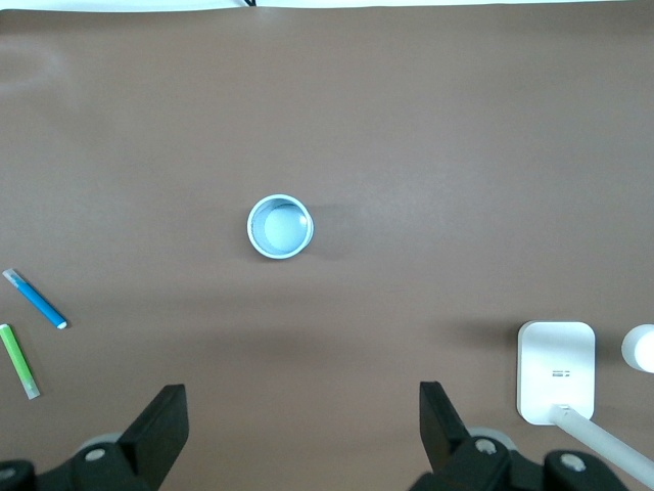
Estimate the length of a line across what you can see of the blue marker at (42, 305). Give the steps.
True size: about 13.8 cm
Opposite edges: (6, 270), (65, 327)
Size in the image = sqrt((65 - 6)^2 + (327 - 270)^2) = 82 px
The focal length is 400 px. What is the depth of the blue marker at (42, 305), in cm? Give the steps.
Depth = focal length * true size / size in the image = 400 * 13.8 / 82 = 67.3 cm
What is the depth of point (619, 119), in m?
0.64
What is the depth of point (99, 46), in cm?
64.4
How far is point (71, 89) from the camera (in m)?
0.65
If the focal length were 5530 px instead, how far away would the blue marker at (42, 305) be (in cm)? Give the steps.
Depth = focal length * true size / size in the image = 5530 * 13.8 / 82 = 930.7 cm
